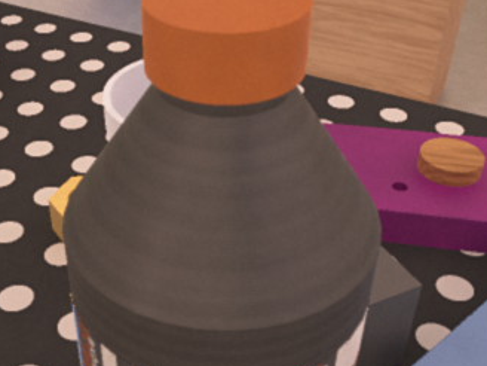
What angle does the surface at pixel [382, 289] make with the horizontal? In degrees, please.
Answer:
roughly 1°
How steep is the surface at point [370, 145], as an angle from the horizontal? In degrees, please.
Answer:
roughly 0°
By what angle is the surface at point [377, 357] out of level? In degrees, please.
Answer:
roughly 90°
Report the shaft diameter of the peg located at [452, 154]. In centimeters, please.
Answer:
roughly 2.8 cm
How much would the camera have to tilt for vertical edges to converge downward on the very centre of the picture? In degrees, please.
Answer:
roughly 54°
